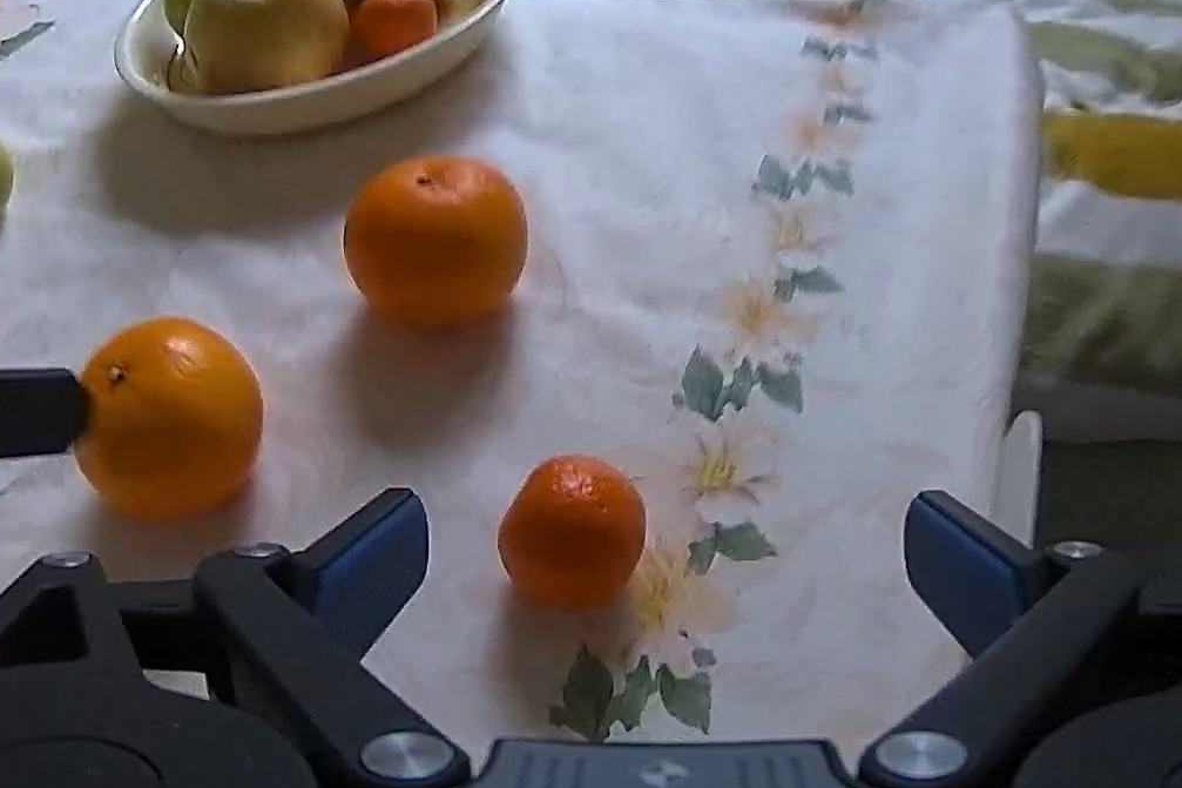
the small mandarin @ (573, 531)/the smooth floral cloth @ (895, 127) closer to camera - the small mandarin
the small mandarin @ (573, 531) measured width - 0.033 m
3D dist the smooth floral cloth @ (895, 127) to the small mandarin @ (573, 531) - 0.215 m
